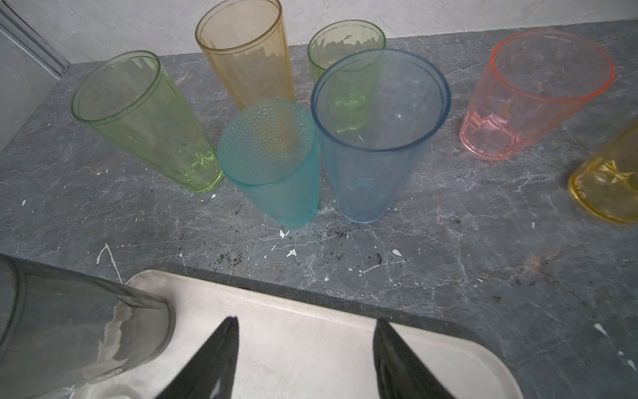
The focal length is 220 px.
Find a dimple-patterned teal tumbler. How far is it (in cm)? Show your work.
Location: (262, 126)
Opposite edges: (221, 166), (318, 162)
Size in pixels = sqrt((318 - 221)^2 + (166 - 162)^2) = 97 px
True size: about 7.4 cm
Depth = focal length * true size / size in pixels = 220 * 7.4 / 97 = 16.8 cm
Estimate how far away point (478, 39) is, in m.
0.337
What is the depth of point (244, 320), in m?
0.226
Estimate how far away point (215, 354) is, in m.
0.072
